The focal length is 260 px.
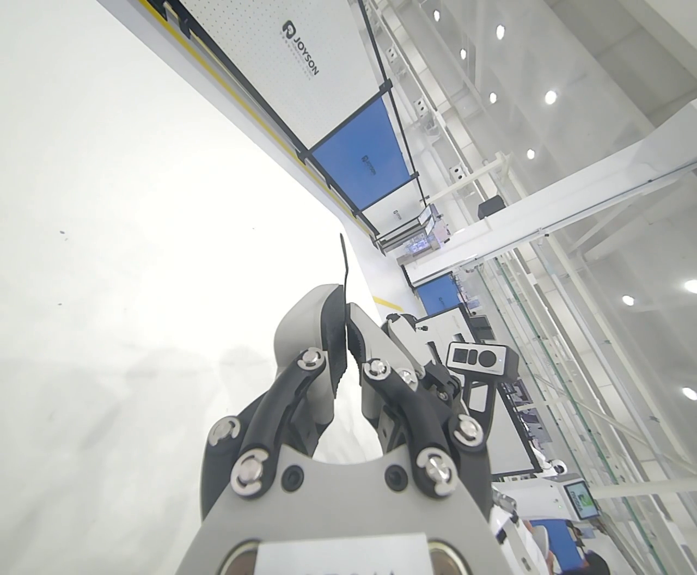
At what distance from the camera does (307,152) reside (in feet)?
7.773

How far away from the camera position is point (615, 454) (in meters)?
3.722

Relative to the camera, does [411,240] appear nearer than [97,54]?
No

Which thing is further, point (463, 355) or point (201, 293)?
point (463, 355)

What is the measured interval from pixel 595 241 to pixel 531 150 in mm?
1611

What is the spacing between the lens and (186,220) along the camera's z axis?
0.248 meters

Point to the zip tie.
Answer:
(343, 260)

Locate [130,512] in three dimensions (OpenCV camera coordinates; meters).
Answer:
(-0.118, 0.116, 0.130)

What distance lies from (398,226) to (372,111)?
79.65 inches

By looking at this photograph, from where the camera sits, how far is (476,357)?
0.862 feet

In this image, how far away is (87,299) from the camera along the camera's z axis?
0.155 metres

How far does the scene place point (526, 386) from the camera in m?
4.619

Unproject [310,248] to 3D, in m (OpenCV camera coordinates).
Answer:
(-0.065, -0.107, 0.487)

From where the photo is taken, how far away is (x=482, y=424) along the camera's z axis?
0.242m

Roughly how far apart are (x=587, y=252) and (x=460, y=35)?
12.835 feet

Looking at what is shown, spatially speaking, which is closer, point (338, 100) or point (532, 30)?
point (338, 100)

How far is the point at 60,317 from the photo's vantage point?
0.139 meters

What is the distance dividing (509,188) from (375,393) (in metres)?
5.288
